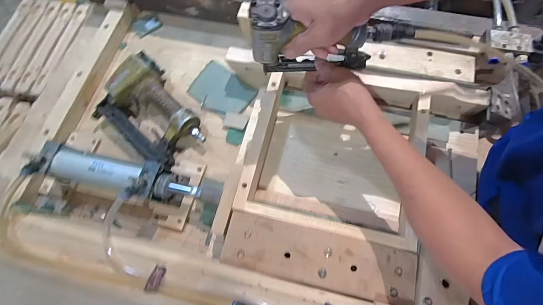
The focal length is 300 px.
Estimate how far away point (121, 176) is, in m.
0.479
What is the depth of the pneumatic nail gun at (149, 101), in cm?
57.5
